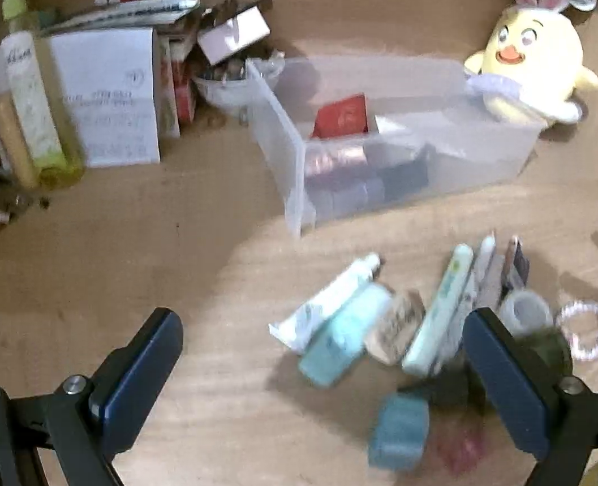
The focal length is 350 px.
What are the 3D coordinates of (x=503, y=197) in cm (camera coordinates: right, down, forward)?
(19.8, -4.2, 29.5)

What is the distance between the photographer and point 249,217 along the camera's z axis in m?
0.27

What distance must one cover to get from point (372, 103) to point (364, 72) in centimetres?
4.2

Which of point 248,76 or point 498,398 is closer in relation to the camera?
point 498,398

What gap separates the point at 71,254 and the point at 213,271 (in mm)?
122

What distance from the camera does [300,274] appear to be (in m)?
0.23

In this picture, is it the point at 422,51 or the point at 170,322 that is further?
the point at 422,51

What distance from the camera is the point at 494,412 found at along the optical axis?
0.16 metres

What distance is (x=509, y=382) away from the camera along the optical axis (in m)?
0.07

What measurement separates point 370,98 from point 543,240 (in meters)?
0.24

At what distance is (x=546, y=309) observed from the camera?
7.21 inches

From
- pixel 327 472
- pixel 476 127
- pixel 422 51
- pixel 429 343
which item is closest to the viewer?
pixel 327 472

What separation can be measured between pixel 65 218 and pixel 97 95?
0.370 feet

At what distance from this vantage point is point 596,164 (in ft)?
1.12

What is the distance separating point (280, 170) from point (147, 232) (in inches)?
4.50

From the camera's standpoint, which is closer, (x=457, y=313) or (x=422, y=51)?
(x=457, y=313)

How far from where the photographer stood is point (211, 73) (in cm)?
32.7

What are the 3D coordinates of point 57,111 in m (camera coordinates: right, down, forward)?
(-0.224, -0.113, 0.246)

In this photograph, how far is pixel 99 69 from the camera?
0.779 feet

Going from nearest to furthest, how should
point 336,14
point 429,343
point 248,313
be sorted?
point 429,343 → point 248,313 → point 336,14

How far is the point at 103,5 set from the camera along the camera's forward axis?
0.29 metres

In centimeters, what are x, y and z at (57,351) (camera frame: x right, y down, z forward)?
(-15.7, 7.3, 18.0)

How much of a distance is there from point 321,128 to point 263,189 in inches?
3.46
